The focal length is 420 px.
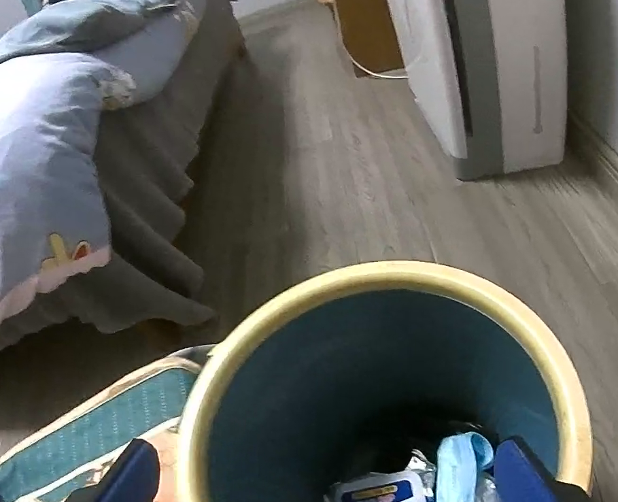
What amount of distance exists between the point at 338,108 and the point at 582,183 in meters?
0.681

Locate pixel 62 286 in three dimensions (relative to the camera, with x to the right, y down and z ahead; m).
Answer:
(-0.345, 0.034, 0.513)

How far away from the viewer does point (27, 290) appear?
449 mm

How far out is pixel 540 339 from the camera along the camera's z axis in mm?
224

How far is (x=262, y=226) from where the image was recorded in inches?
33.20

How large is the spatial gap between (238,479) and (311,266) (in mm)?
474

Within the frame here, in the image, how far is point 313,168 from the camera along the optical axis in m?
0.934

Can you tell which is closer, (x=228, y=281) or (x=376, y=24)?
(x=228, y=281)

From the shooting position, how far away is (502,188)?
0.713 m

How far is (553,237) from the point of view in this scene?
1.969 feet

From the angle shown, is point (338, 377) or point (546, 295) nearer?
point (338, 377)

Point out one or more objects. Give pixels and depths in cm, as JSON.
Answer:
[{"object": "bin", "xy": [569, 375], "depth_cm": 20.1}]

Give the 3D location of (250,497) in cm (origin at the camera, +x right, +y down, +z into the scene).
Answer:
(-4.6, 18.1, 27.0)

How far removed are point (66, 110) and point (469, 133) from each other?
2.019 feet

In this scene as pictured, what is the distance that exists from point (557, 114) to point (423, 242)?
0.360m

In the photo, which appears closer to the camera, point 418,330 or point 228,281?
point 418,330

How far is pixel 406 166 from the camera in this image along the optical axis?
2.738ft

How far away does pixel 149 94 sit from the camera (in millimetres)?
675
